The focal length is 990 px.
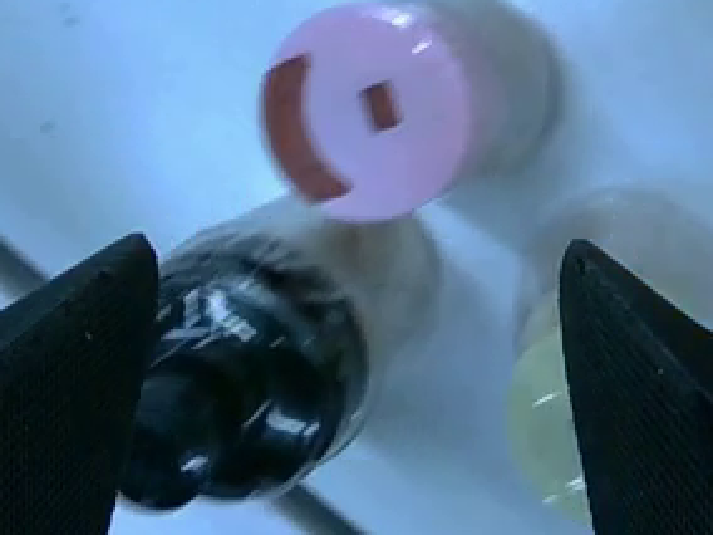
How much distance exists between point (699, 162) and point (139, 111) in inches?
7.23

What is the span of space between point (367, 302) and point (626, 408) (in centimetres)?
13.9

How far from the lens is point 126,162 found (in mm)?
341

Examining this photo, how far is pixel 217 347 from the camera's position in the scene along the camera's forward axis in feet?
0.703

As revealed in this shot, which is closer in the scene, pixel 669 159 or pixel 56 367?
pixel 56 367

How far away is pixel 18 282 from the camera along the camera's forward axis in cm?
36.1

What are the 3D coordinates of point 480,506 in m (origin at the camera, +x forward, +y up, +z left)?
(0.333, -0.077, -0.041)

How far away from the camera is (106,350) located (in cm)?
12.9

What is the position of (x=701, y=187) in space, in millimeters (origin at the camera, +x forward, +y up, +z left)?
(290, 24, -103)

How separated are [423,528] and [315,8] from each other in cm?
17.5

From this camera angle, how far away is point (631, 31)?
0.284 meters

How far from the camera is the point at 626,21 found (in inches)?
11.18

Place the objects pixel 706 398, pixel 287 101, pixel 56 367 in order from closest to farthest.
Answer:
pixel 706 398
pixel 56 367
pixel 287 101

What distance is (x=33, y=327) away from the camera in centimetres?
10.7

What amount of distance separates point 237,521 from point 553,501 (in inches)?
6.56

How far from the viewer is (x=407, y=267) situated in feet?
0.957

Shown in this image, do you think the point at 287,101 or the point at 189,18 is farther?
the point at 189,18

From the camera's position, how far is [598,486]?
123 mm

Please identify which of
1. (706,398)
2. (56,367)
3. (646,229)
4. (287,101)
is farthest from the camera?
(646,229)

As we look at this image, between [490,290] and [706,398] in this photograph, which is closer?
[706,398]

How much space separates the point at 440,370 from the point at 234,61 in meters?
0.121

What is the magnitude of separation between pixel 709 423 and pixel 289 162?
0.464 ft

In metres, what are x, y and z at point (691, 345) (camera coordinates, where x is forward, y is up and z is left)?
(0.102, -0.008, -0.034)
